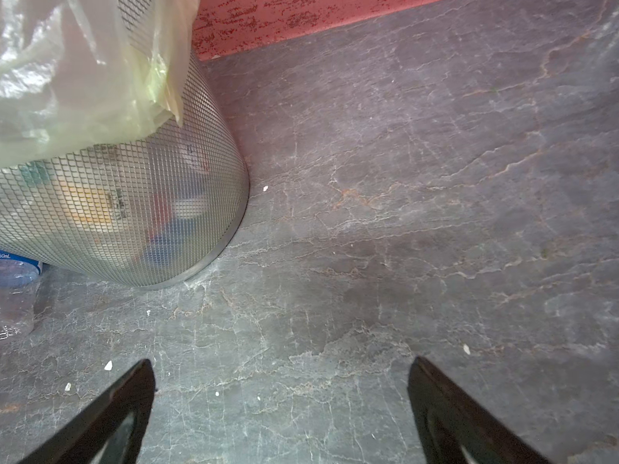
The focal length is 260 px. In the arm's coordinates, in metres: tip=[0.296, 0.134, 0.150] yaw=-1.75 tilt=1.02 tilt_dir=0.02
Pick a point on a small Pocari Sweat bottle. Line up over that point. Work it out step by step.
Small Pocari Sweat bottle: at (15, 274)
Going straight down, the gripper lands at: (327, 380)
Gap right in the image ≈ -0.369 m
Gap up in the image ≈ 0.112 m
Image right, in the arm's axes = (cos(yaw), sin(yaw)) = (cos(-1.75), sin(-1.75)) = (-0.178, -0.984)
Image up, in the arm's axes = (-sin(yaw), cos(yaw)) = (0.984, -0.178)
Move = gap right * image right + gap up * image up = -0.369 * (-0.178, -0.984) + 0.112 * (0.984, -0.178) = (0.176, 0.343) m
Goal = tip + move = (0.296, 0.134) + (0.176, 0.343) = (0.472, 0.477) m
Distance to move = sqrt(0.176^2 + 0.343^2) = 0.386 m
Already lined up (within 0.02 m)? 0.386 >= 0.02, so no
